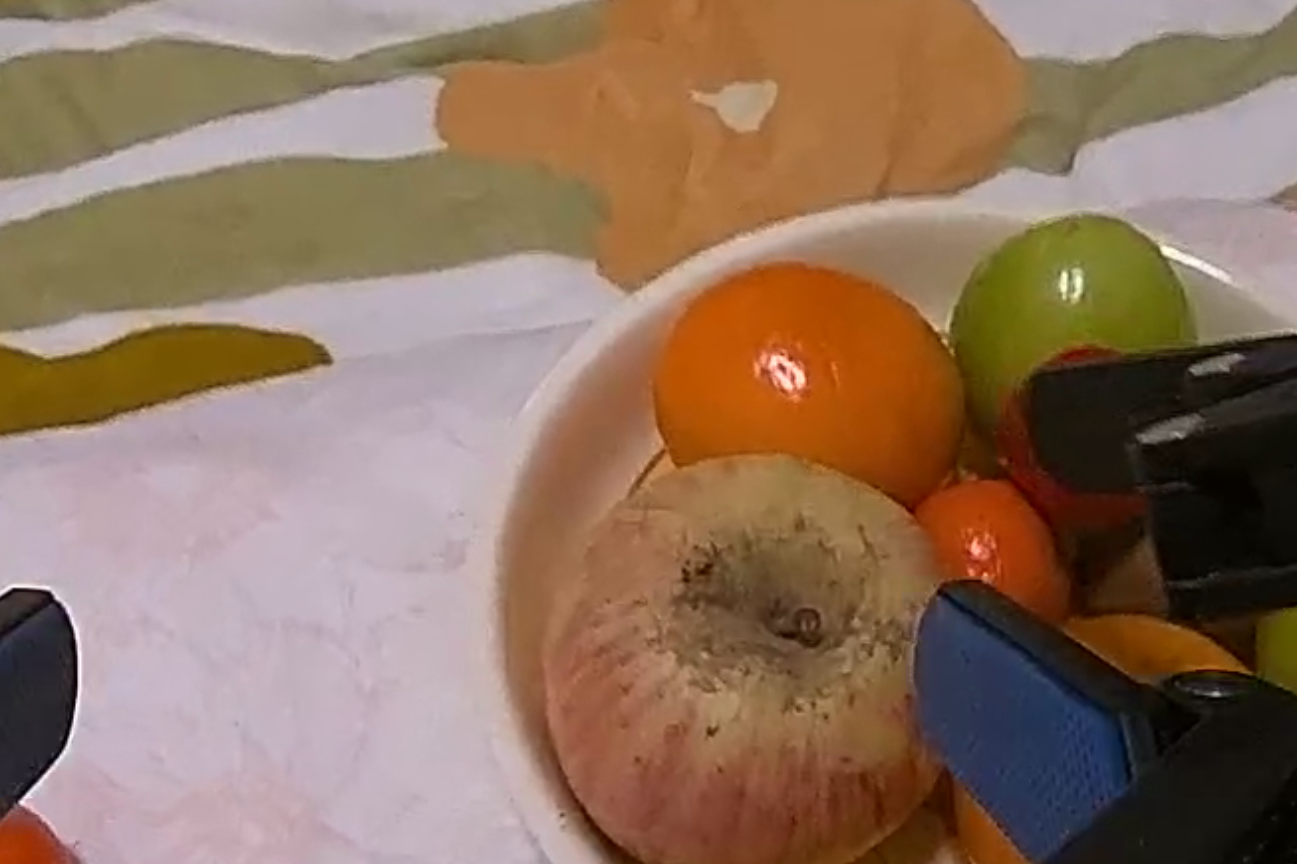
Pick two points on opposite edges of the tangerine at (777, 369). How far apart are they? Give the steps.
Actual size ≈ 5.9 cm
Opposite edges: (662, 348), (961, 403)
Size in the image = sqrt((961 - 662)^2 + (403 - 348)^2) = 304 px
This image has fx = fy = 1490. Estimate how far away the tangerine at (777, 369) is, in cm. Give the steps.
Depth = focal length * actual size / size in the image = 1490 * 5.9 / 304 = 28.9 cm
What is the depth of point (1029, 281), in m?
0.28
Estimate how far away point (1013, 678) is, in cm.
12.0
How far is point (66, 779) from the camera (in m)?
0.28
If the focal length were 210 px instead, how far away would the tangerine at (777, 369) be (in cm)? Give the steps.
Depth = focal length * actual size / size in the image = 210 * 5.9 / 304 = 4.1 cm
